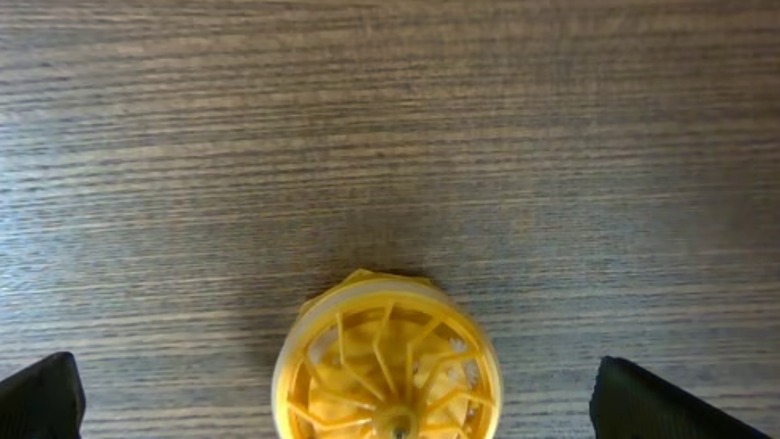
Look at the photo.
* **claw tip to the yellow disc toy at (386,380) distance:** 0.018 m
